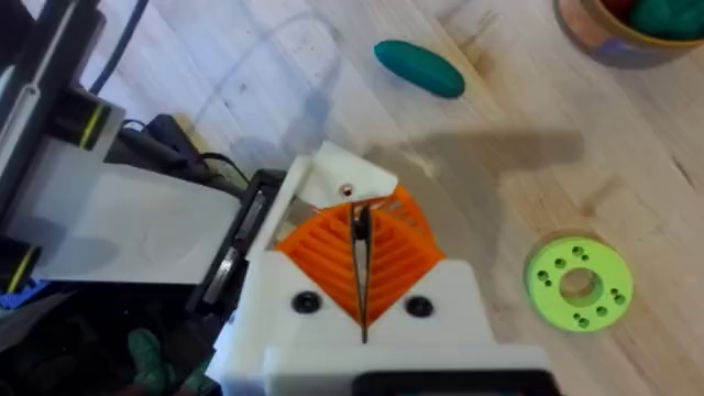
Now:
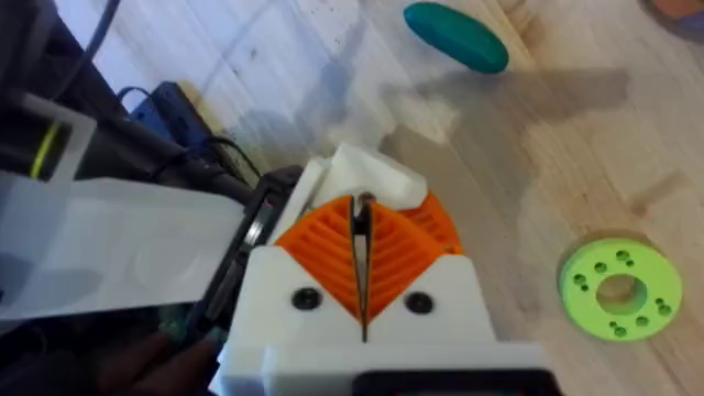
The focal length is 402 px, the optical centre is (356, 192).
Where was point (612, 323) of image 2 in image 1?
[575, 315]
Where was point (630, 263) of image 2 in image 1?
[585, 257]
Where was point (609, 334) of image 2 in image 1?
[574, 326]
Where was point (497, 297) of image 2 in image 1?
hidden
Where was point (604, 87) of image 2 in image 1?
[547, 106]
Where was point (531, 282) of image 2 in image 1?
[501, 282]
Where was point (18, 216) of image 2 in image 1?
[68, 190]
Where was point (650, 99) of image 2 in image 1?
[586, 115]
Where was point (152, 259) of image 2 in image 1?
[167, 239]
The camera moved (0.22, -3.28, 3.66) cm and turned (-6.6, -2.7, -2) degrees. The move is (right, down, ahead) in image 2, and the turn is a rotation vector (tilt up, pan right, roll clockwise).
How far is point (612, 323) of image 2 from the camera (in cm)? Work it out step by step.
Same point in image 1: (575, 315)
Lens distortion: small
Without the rotation = (575, 315) rotated by (6.6, 2.7, 2) degrees = (590, 276)
Disparity in y = 276 − 323 = -47 px
Pixels from centre = 276 − 192 = 84 px
Depth = (focal length × move down − pixels from centre × move ahead) ÷ disparity = (402 × (-3.28) − 84 × 3.66) ÷ (-47) = (-1318.56 − 307.44) ÷ (-47) = -1626 ÷ (-47) = 34.6 cm
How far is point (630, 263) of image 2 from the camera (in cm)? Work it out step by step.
Same point in image 1: (585, 257)
Lens distortion: small
Without the rotation = (585, 257) rotated by (6.6, 2.7, 2) degrees = (606, 220)
Disparity in y = 220 − 263 = -43 px
Pixels from centre = 220 − 192 = 28 px
Depth = (focal length × move down − pixels from centre × move ahead) ÷ disparity = (402 × (-3.28) − 28 × 3.66) ÷ (-43) = (-1318.56 − 102.48) ÷ (-43) = -1421.04 ÷ (-43) = 33.0 cm
